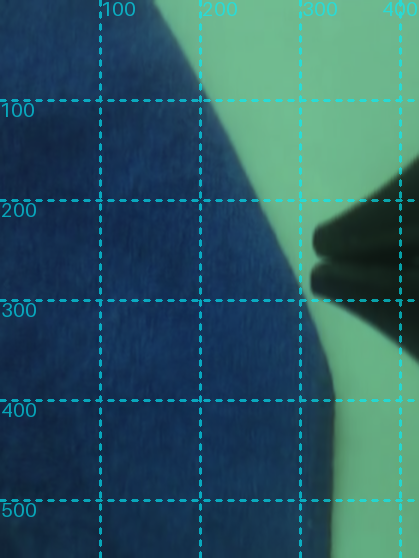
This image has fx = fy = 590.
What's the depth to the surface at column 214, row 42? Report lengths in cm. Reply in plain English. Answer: About 17.9 centimeters.
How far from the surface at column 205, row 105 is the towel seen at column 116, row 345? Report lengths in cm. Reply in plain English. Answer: I'd say 7.5 centimeters.
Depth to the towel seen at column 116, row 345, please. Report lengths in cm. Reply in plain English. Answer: 17.5 centimeters, roughly.
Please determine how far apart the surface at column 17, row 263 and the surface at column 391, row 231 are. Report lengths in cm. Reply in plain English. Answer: Roughly 12.2 centimeters.
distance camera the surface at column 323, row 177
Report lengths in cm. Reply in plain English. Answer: Depth: 17.7 centimeters.
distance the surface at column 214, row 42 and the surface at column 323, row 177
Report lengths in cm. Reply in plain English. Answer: Somewhere around 5.2 centimeters.
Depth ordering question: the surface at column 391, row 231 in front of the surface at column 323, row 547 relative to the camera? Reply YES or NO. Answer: YES
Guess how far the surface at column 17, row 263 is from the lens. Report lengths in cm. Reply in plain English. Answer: Estimated at 17.6 centimeters.
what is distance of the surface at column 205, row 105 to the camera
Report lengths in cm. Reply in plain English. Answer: It's 17.6 centimeters away.
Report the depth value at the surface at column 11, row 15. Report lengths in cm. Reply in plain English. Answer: The depth is 17.7 centimeters.
